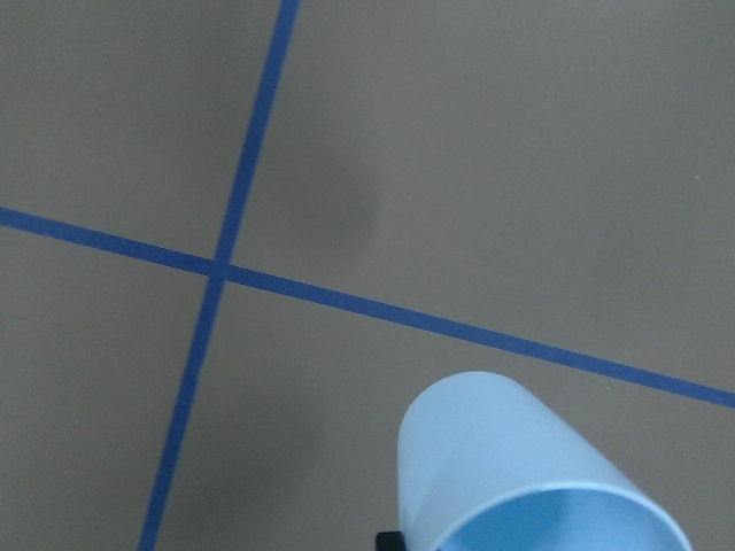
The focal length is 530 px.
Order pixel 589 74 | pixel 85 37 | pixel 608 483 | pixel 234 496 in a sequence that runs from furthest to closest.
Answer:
pixel 234 496 → pixel 589 74 → pixel 85 37 → pixel 608 483

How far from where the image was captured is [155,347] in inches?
12.65

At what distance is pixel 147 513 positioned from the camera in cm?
33.5

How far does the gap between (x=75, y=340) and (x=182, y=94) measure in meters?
0.158

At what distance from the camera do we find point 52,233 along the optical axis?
30.7cm

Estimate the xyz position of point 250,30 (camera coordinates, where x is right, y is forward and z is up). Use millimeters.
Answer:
(-65, 298, 139)

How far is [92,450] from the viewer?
0.327 metres

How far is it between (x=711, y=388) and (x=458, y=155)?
23.2 cm

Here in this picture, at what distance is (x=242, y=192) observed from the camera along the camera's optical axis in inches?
12.25

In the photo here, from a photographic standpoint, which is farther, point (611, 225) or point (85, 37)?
point (611, 225)

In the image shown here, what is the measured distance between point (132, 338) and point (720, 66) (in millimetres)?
392

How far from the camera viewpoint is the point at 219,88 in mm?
302

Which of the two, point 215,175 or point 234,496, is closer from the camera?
point 215,175

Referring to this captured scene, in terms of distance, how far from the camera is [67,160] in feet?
0.988

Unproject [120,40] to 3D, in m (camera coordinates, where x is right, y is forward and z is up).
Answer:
(-0.137, 0.294, 0.131)

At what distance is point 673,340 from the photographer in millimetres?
347

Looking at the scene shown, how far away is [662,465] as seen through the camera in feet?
1.184

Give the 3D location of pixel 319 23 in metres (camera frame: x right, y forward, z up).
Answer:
(-0.027, 0.300, 0.144)

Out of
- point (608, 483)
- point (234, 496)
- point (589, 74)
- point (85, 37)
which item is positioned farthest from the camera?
point (234, 496)

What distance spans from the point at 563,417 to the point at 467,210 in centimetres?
15.1

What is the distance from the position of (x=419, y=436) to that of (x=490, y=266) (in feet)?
0.578

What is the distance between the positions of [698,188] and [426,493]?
290 mm
